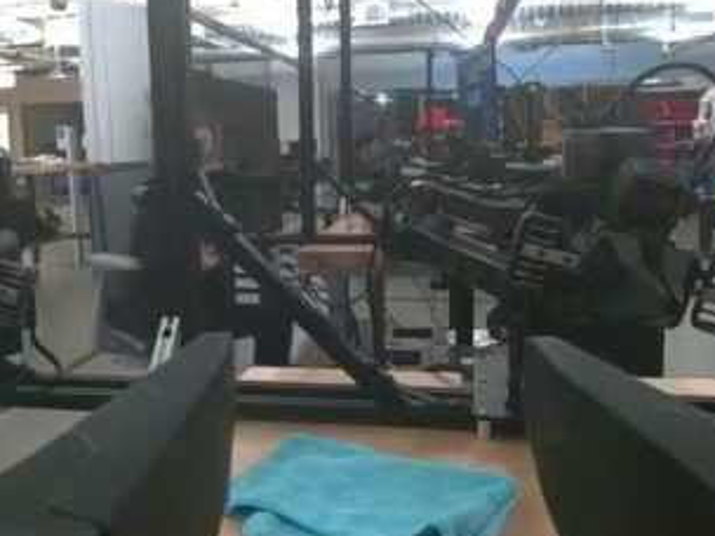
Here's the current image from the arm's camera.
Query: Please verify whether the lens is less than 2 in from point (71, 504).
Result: No.
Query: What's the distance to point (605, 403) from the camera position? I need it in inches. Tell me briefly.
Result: About 3.5 in from the camera.
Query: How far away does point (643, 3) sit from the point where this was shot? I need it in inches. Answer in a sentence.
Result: Point (643, 3) sits about 194.4 in away.
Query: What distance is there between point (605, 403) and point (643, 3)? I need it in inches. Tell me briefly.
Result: 213.8 in or so.
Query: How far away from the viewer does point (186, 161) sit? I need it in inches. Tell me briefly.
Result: Depth: 29.8 in.
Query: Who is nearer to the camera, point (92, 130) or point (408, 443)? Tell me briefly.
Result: Should be point (408, 443).
